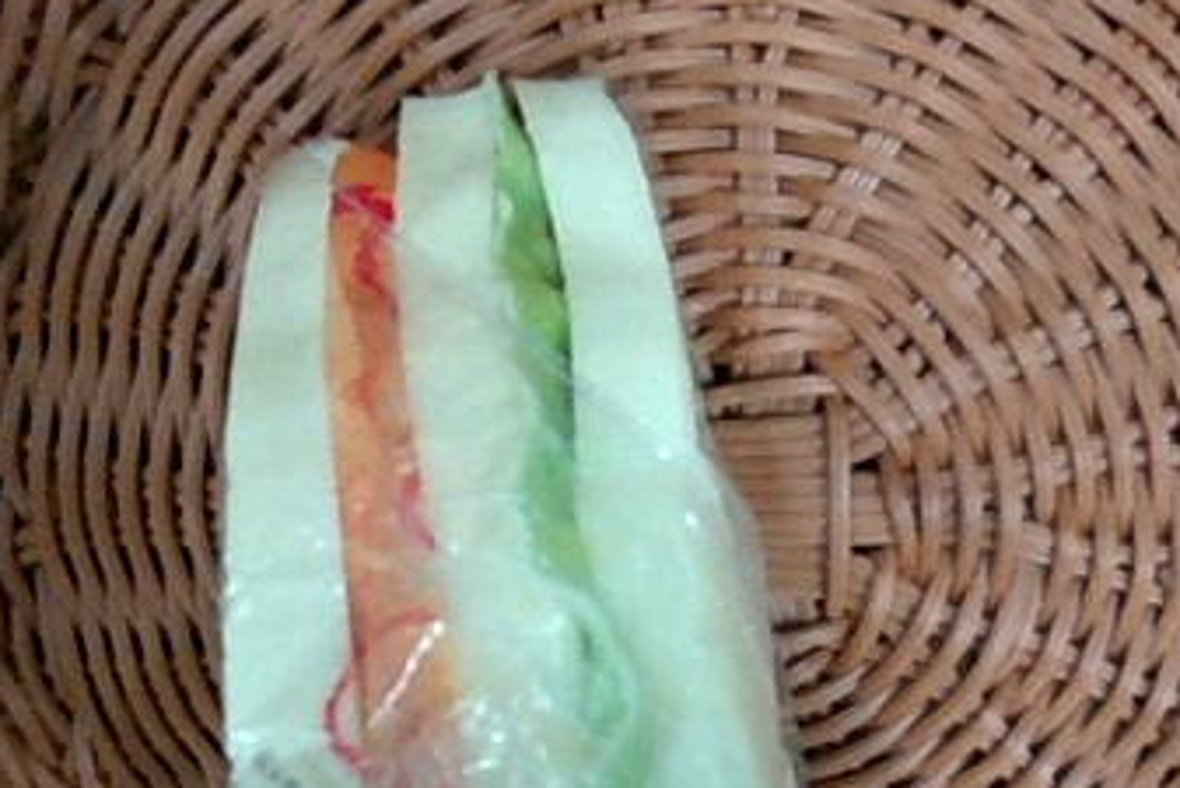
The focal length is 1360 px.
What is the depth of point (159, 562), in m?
0.198
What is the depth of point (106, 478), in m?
0.195
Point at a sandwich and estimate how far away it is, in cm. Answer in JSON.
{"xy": [502, 775], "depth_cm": 11.7}
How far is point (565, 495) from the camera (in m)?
0.130
